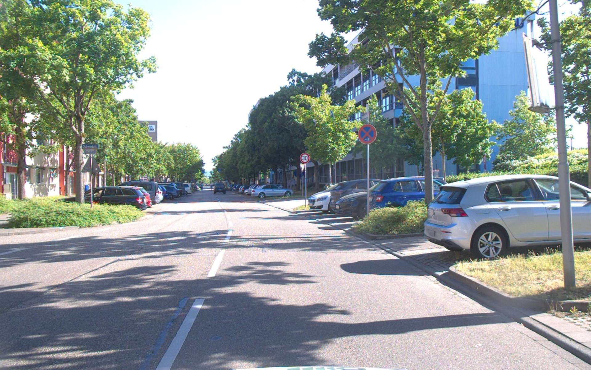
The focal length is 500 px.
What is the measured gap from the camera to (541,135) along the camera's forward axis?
36847 mm

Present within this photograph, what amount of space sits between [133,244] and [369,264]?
648 centimetres

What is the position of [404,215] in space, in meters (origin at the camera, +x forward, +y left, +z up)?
(14.05, -2.94, -0.91)

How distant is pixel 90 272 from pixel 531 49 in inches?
307

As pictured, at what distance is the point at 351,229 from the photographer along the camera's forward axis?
51.1 feet

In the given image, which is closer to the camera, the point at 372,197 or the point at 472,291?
the point at 472,291

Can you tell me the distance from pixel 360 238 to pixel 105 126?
30997 mm

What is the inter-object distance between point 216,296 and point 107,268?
137 inches

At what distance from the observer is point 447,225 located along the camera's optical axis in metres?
9.17

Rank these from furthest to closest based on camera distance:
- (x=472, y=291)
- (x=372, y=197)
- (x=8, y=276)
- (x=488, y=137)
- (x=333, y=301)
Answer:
(x=488, y=137), (x=372, y=197), (x=8, y=276), (x=472, y=291), (x=333, y=301)

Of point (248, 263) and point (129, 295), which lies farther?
point (248, 263)

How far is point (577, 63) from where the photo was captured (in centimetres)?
1419

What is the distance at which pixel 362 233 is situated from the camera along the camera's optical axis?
571 inches

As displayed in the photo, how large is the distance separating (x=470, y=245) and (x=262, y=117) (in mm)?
44732

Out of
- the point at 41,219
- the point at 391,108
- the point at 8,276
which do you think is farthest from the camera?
the point at 391,108

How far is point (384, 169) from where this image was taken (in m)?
56.9

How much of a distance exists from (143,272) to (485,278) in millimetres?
5616

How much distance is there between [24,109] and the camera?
3001 centimetres

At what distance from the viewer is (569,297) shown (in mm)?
5976

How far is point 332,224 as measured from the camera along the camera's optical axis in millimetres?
18337

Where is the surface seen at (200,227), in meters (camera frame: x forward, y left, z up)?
(17.25, 3.46, -1.50)

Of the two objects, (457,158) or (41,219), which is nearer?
(41,219)

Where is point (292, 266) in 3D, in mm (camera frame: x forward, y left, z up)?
(9070, 140, -1469)
